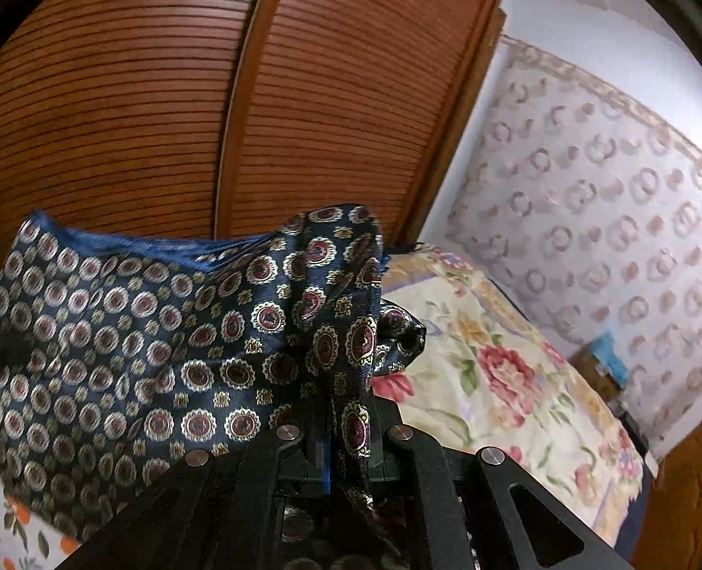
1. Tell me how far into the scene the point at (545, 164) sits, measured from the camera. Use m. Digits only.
1.296
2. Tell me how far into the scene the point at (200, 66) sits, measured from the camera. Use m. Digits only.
0.460
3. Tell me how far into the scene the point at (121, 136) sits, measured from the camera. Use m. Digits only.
0.449
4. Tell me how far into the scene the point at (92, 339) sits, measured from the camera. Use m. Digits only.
0.159
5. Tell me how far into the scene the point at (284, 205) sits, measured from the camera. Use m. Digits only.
0.872
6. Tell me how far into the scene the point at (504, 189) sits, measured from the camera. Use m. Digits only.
1.522
